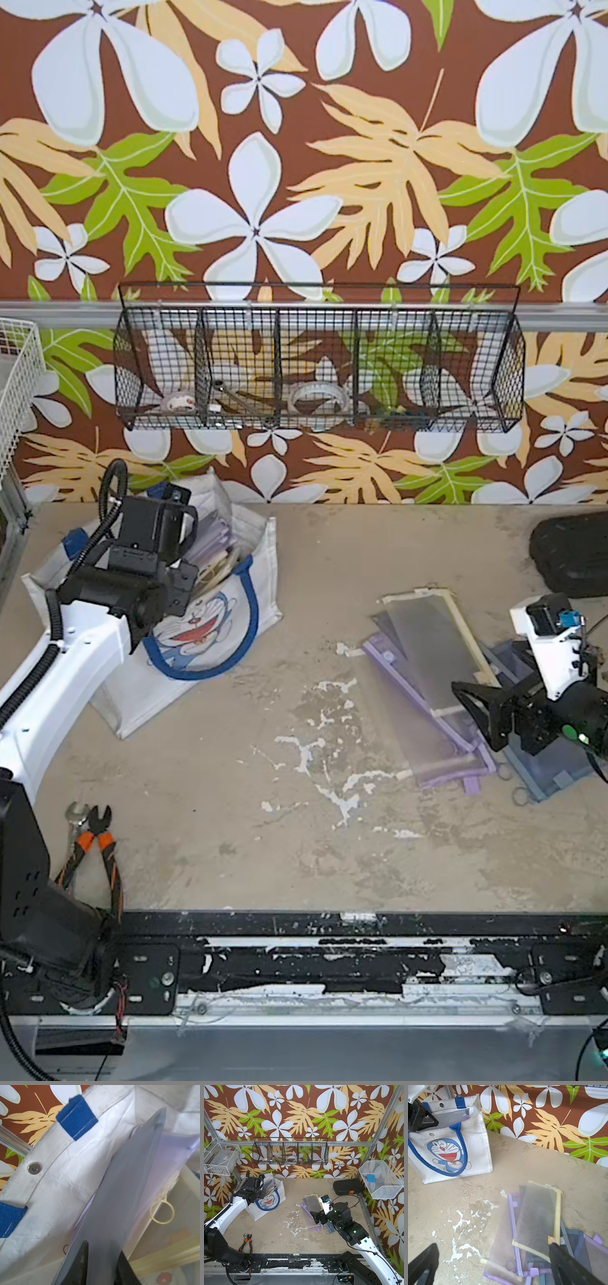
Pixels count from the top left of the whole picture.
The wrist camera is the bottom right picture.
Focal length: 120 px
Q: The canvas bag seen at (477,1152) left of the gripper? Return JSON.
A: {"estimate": true}
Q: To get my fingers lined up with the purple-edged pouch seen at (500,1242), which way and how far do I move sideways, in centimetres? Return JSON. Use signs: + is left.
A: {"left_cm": -2.0}
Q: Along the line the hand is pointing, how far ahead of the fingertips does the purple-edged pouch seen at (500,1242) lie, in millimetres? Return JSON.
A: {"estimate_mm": 174}
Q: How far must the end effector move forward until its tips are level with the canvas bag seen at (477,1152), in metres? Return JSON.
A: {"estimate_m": 0.383}
